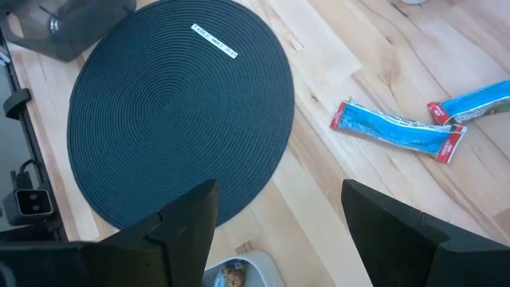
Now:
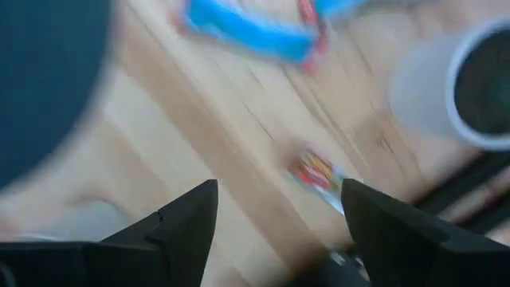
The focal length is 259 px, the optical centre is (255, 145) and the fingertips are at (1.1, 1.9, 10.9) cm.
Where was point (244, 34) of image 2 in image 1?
[384, 129]
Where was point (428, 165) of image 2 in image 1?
out of view
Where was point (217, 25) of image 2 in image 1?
[361, 121]
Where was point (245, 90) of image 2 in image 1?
[383, 171]
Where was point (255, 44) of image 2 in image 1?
[394, 136]
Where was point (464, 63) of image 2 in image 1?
out of view
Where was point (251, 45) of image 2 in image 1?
[390, 137]
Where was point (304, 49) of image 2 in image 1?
[437, 141]
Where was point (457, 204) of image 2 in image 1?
out of view
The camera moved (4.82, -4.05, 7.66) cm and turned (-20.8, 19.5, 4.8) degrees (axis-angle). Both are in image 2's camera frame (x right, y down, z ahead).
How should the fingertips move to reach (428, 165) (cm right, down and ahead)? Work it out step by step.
In image 1: out of view, so can't triangulate
Depth: about 27.5 cm
Right of the camera: about 18.6 cm
Down from the camera: about 2.1 cm
From the fingertips = (right, down, depth) - fingertips = (18.6, 2.1, 27.5) - (1.1, 1.9, 10.9) = (17.5, 0.2, 16.6) cm
Would the fingertips close on that exact spot? no
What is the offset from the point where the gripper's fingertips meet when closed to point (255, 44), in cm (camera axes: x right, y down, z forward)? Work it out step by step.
In image 1: (394, 136)
Lens distortion: small
Corrected for the turn = (394, 136) rotated by (20.8, -19.5, -4.8) degrees = (296, 34)
Shift in x = 296 - 255 = 41 px
Pixels from centre = 296 - 255 = 41 px
Depth = (focal length * move right - pixels from centre * move ahead) / shift = (259 * 4.82 - 41 * 7.66) / 41 = (1248.38 - 314.06) / 41 = 934.32 / 41 = 22.8 cm
Right of the camera = (x - centre x) * depth / focal length = (255 - 255) * 22.8 / 259 = 0.0 cm
Down from the camera = (y - centre y) * depth / focal length = (44 - 145) * 22.8 / 259 = -8.9 cm
From the fingertips = (right, down, depth) - fingertips = (0.0, -8.9, 22.8) - (1.1, 1.9, 10.9) = (-1.1, -10.8, 11.9) cm
Would the fingertips close on that exact spot? no
